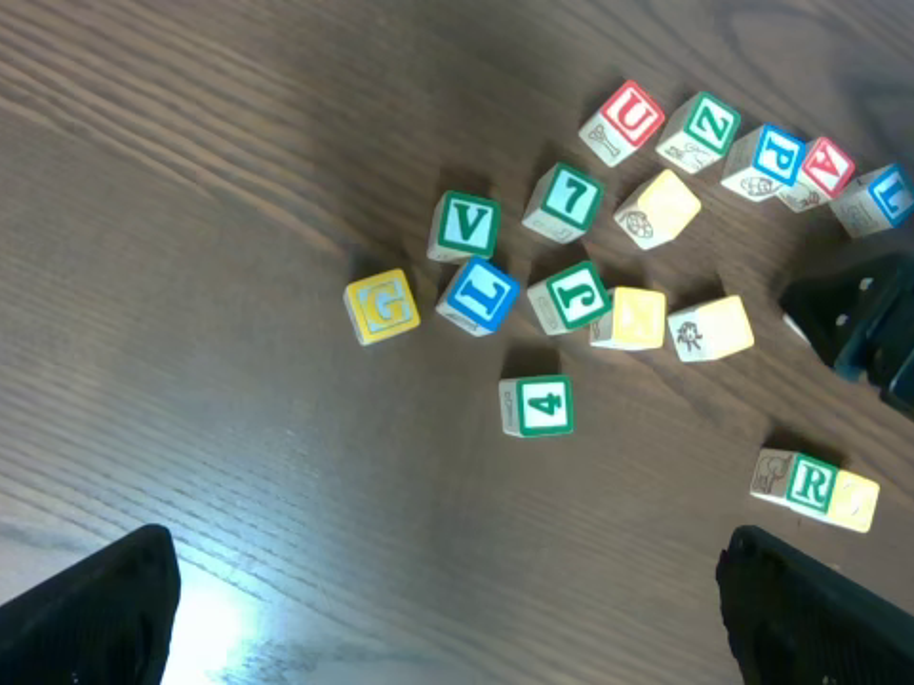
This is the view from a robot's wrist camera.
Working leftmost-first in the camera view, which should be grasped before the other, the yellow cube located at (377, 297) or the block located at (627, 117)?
The yellow cube
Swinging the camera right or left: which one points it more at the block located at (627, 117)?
Right
